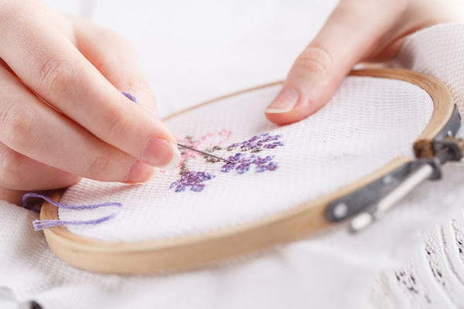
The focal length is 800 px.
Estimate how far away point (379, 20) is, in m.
0.401
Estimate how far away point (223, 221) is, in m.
0.265
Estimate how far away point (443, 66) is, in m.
0.346
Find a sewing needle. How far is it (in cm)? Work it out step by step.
Pixel: (203, 153)
Edge pixels: (177, 144), (233, 162)
Size in the image = √((233 − 177)² + (162 − 144)²) = 59 px
True size ≈ 2.4 cm
Distance from the camera = focal length × true size / size in the image = 800 × 2.4 / 59 = 32.5 cm
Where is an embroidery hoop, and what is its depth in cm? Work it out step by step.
Pixel: (241, 232)
Edge pixels: (77, 266), (452, 115)
Size in the image = √((452 − 77)² + (266 − 115)²) = 404 px
True size ≈ 13.2 cm
Distance from the camera = focal length × true size / size in the image = 800 × 13.2 / 404 = 26.1 cm
